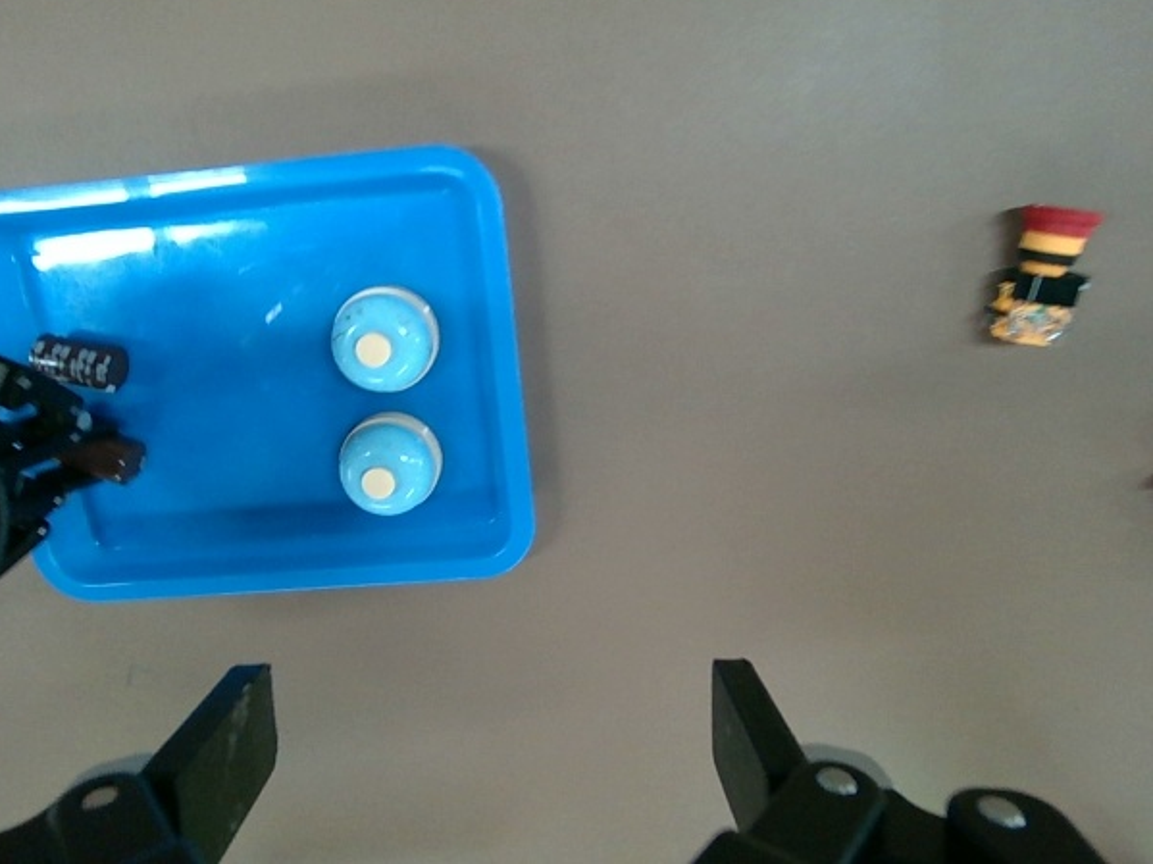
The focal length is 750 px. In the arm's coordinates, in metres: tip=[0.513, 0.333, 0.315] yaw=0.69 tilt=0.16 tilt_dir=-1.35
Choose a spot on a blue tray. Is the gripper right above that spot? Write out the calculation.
Blue tray: pixel (218, 276)
Where the gripper would land: (554, 372)
Offset right in the image ≈ -0.206 m
Offset up in the image ≈ 0.063 m
Image right, in the arm's axes = (cos(yaw), sin(yaw)) = (cos(0.69), sin(0.69)) = (0.771, 0.637)
Image up, in the arm's axes = (-sin(yaw), cos(yaw)) = (-0.637, 0.771)
Move = offset right * image right + offset up * image up = -0.206 * (0.771, 0.637) + 0.063 * (-0.637, 0.771) = (-0.199, -0.083) m
New position = tip + move = (0.513, 0.333) + (-0.199, -0.083) = (0.314, 0.250) m
Distance to move = sqrt((-0.199)^2 + (-0.083)^2) = 0.216 m
Lined up (within 0.02 m)? 0.216 >= 0.02, so no
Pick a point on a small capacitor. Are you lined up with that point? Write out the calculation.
Small capacitor: pixel (77, 362)
Where the gripper would land: (554, 372)
Offset right in the image ≈ -0.287 m
Offset up in the image ≈ 0.014 m
Image right, in the arm's axes = (cos(yaw), sin(yaw)) = (cos(0.69), sin(0.69)) = (0.771, 0.637)
Image up, in the arm's axes = (-sin(yaw), cos(yaw)) = (-0.637, 0.771)
Move = offset right * image right + offset up * image up = -0.287 * (0.771, 0.637) + 0.014 * (-0.637, 0.771) = (-0.230, -0.172) m
New position = tip + move = (0.513, 0.333) + (-0.230, -0.172) = (0.283, 0.161) m
Distance to move = sqrt((-0.230)^2 + (-0.172)^2) = 0.287 m
Lined up (within 0.02 m)? 0.287 >= 0.02, so no
